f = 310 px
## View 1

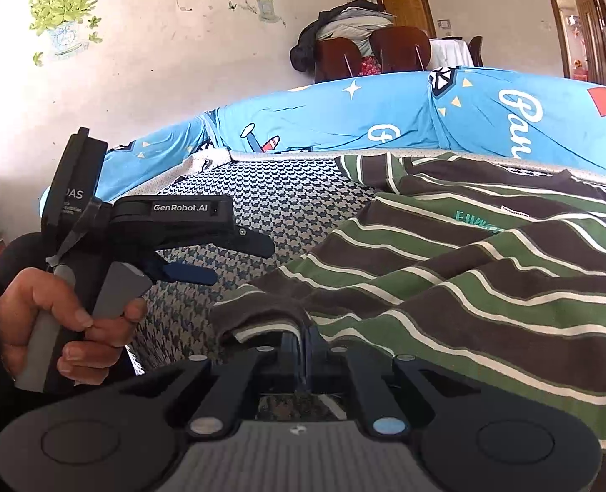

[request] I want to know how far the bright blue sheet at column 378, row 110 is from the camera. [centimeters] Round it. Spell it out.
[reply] Sixty centimetres.
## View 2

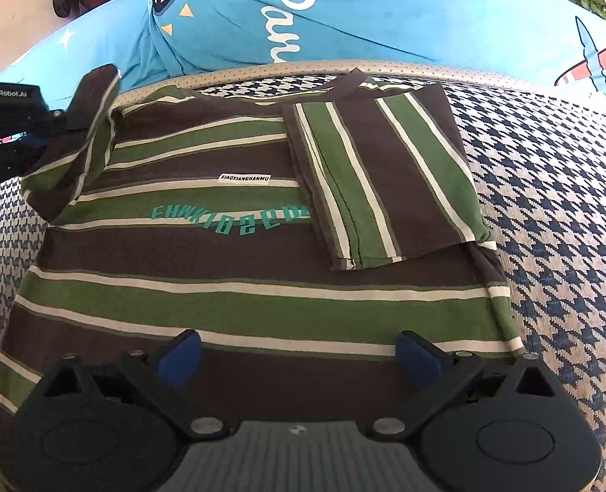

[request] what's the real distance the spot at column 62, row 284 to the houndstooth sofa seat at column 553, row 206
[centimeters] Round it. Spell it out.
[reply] Forty centimetres.
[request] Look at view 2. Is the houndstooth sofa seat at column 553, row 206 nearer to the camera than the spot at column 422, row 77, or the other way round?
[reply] The houndstooth sofa seat at column 553, row 206.
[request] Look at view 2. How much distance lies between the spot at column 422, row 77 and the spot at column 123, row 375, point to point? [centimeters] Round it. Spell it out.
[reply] Forty centimetres.
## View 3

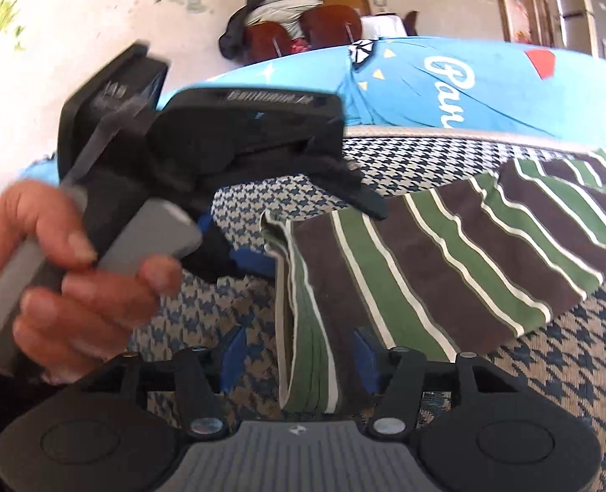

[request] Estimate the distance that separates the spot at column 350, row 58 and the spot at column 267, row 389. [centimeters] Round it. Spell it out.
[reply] Fifty-five centimetres.
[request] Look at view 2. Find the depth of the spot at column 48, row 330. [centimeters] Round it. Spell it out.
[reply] Seventeen centimetres.
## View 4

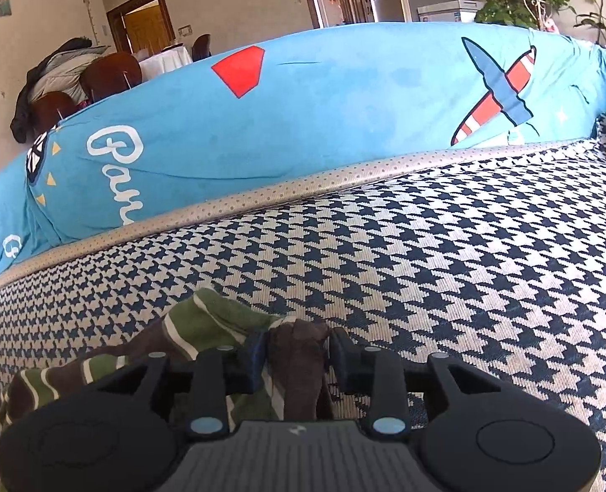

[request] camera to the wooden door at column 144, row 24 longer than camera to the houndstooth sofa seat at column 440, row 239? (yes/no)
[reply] Yes.
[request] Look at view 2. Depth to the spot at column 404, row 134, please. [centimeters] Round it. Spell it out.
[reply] Twenty-three centimetres.
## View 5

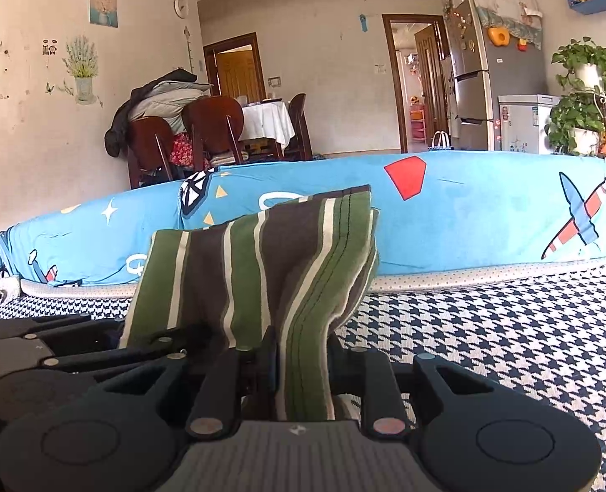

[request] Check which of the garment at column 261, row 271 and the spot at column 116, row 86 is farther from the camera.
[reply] The spot at column 116, row 86.
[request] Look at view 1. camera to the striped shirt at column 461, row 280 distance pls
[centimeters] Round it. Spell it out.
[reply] Twenty-four centimetres.
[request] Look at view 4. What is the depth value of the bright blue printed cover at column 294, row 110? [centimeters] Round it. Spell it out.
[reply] Thirty-one centimetres.
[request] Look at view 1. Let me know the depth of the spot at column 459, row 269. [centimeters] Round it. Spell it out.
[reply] Twenty-five centimetres.
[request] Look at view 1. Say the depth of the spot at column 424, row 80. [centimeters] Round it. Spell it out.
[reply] Fifty-two centimetres.
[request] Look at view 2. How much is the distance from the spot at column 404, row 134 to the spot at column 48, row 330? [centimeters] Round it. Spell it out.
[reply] Thirty-two centimetres.
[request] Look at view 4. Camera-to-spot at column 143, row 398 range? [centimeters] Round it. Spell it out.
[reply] Six centimetres.
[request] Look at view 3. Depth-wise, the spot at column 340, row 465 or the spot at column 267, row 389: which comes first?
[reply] The spot at column 340, row 465.
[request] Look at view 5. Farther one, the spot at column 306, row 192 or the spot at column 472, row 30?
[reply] The spot at column 472, row 30.
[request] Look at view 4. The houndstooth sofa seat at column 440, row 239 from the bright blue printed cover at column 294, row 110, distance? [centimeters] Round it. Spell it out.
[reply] Twenty centimetres.
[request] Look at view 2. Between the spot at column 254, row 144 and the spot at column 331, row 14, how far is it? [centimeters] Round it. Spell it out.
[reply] Twenty-three centimetres.
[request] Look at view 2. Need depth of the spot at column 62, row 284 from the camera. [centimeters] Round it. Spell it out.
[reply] Nineteen centimetres.
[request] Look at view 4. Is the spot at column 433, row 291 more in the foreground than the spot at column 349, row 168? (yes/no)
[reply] Yes.
